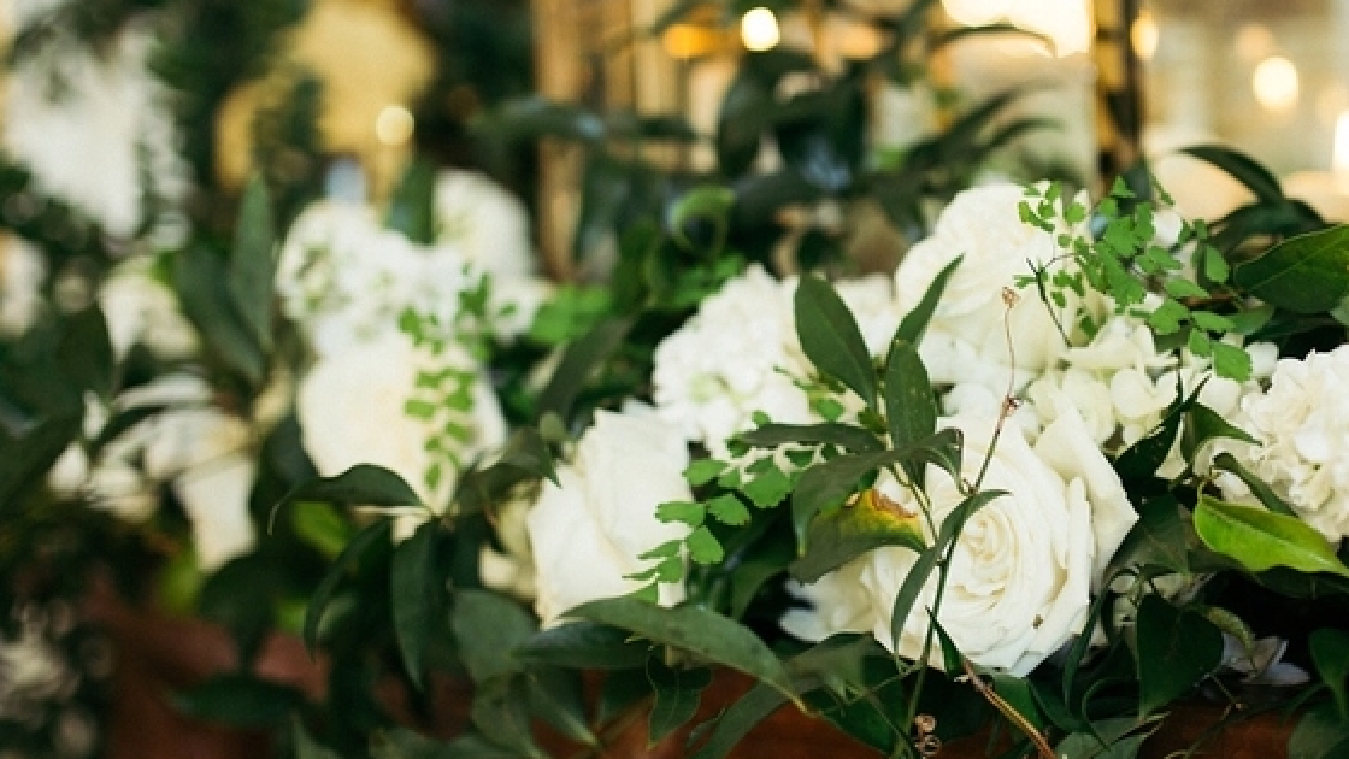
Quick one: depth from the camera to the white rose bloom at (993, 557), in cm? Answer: 57.6 cm
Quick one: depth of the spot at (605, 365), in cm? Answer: 75.5 cm
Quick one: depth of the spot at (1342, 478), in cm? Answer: 53.2 cm
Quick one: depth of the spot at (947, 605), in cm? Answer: 57.5 cm
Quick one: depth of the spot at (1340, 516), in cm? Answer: 54.1 cm
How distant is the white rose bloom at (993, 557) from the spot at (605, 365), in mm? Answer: 231 mm
